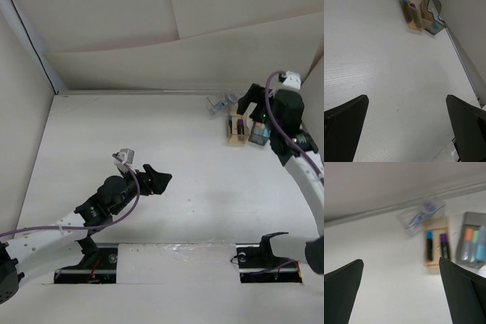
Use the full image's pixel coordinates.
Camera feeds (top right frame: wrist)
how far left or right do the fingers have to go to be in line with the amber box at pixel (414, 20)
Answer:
right by 0.7 in
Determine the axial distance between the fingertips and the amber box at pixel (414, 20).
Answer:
16.5 in
